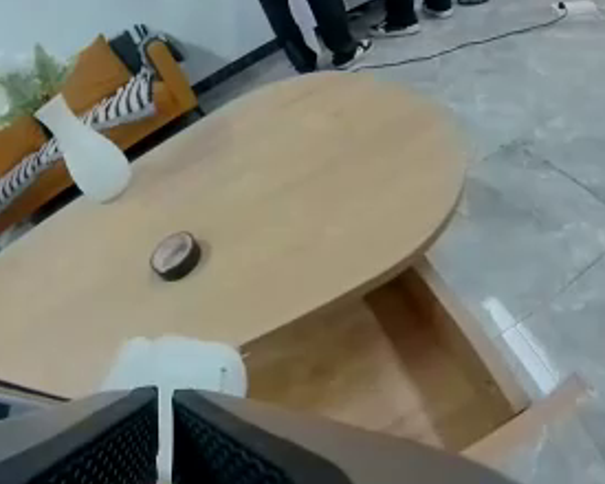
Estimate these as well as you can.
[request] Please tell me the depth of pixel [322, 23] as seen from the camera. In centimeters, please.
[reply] Around 143 cm.
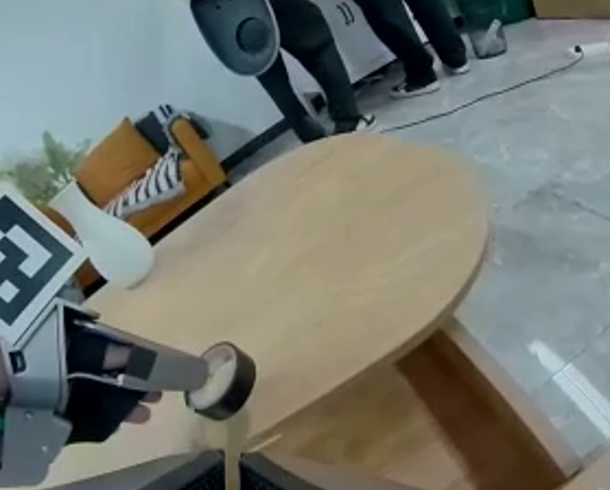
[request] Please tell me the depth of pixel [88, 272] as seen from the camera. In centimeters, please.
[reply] Around 159 cm.
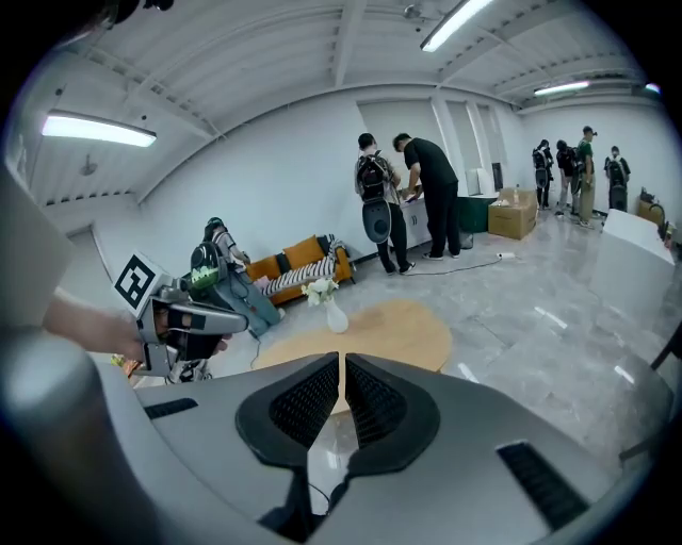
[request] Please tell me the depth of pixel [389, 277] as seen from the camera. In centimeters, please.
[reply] Around 200 cm.
